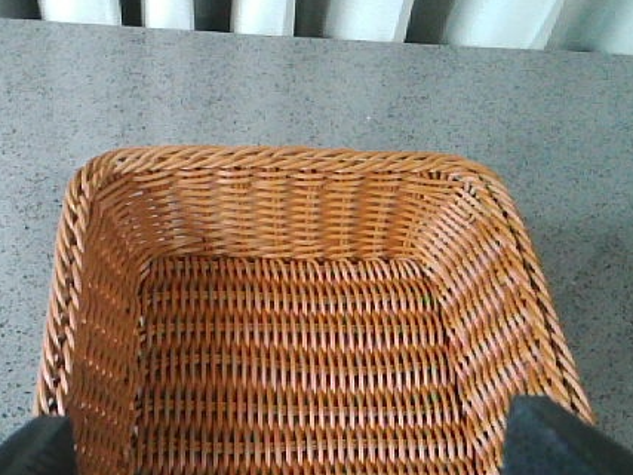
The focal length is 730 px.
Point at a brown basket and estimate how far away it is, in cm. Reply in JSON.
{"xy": [295, 337], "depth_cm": 40.0}
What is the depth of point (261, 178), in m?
0.410
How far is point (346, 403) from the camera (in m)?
0.380
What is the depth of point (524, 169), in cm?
53.3
